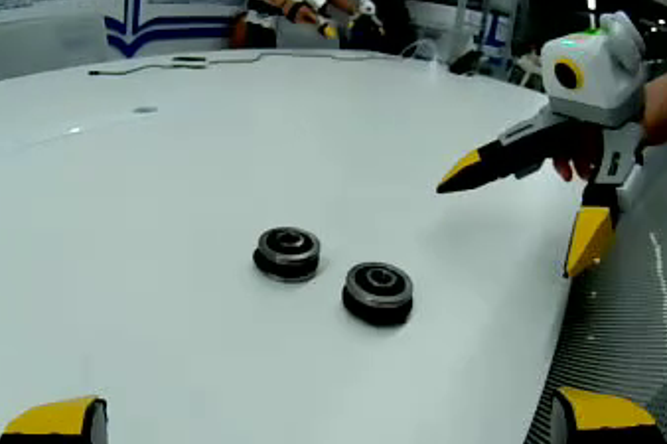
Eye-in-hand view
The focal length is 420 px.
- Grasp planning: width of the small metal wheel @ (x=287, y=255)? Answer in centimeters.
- 4.1 centimeters.
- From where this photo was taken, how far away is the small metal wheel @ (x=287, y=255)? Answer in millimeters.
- 266 millimeters.
